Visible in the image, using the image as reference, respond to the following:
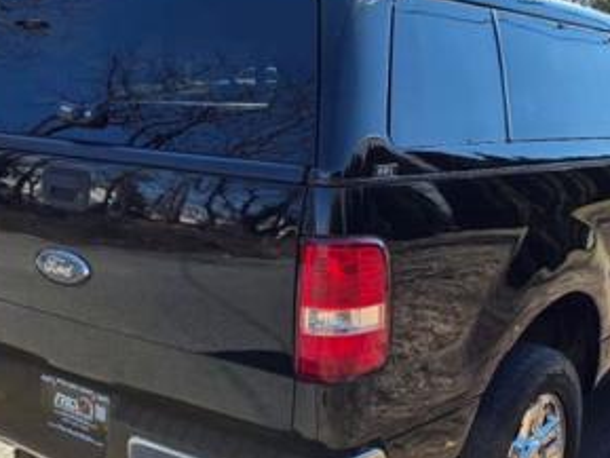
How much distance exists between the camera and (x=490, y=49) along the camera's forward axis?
310 centimetres

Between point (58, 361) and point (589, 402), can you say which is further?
point (589, 402)

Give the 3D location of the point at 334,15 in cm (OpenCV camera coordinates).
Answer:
(8, -57, 257)

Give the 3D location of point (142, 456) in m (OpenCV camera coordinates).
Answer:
(-0.46, 0.64, 2.57)

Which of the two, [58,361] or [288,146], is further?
[58,361]

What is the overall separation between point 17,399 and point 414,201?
1469 millimetres

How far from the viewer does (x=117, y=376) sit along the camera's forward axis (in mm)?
2792

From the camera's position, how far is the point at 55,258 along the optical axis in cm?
287

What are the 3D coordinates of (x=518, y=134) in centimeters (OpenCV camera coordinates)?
(71, -31, 313)

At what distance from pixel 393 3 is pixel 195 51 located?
0.60m

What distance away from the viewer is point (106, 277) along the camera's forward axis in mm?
2745

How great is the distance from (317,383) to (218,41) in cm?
107

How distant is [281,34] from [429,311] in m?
0.88

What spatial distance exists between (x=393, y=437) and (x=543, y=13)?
5.81ft

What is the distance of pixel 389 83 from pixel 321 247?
1.79 feet

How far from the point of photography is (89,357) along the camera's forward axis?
284cm

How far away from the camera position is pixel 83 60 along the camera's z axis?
3040 mm

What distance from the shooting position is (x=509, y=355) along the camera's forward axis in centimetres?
315

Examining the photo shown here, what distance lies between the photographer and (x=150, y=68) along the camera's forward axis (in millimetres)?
2877

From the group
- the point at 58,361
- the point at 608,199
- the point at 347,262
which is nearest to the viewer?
the point at 347,262

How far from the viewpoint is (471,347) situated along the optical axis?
2.83 metres

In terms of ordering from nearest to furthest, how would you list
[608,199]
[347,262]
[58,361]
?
[347,262]
[58,361]
[608,199]

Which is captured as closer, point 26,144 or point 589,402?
point 26,144
